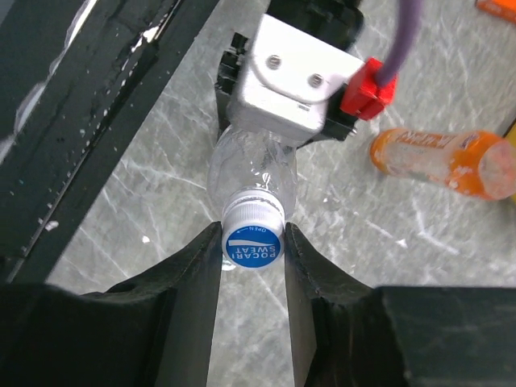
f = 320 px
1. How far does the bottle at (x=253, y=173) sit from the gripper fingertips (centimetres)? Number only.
3.2
